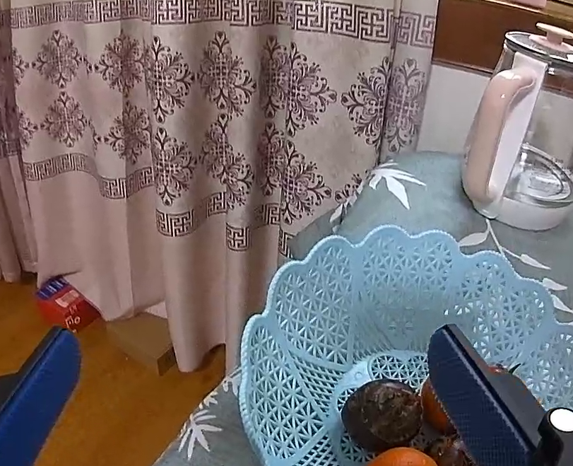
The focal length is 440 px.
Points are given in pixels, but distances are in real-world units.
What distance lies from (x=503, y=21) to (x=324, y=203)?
16.20 inches

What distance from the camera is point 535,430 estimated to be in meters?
0.068

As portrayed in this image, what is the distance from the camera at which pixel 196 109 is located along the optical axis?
0.730 m

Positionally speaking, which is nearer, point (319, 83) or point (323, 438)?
point (323, 438)

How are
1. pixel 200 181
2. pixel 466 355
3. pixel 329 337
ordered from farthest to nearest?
pixel 200 181 > pixel 329 337 > pixel 466 355

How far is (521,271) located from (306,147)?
42.2cm

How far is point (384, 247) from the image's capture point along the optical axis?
272 millimetres

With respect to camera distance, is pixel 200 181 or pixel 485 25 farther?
pixel 200 181

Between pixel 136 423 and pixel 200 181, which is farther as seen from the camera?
pixel 136 423

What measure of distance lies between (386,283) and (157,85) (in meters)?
0.575

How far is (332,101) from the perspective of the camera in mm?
646

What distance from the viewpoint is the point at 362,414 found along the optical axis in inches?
8.14

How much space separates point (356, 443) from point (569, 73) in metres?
0.374

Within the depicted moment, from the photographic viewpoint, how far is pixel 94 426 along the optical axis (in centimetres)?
92.5

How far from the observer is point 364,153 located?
2.140ft

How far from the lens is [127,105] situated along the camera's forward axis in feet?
2.805

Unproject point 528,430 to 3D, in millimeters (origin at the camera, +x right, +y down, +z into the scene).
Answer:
(47, 38, 68)

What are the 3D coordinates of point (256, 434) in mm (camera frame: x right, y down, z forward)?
(-11, 81, 162)

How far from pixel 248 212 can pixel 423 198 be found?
0.401 meters

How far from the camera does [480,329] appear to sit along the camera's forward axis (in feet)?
0.881

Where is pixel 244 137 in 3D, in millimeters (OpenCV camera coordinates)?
(-68, -157, 705)

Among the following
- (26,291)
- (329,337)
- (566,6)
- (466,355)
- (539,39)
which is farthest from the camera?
(26,291)

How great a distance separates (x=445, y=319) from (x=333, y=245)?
0.325ft
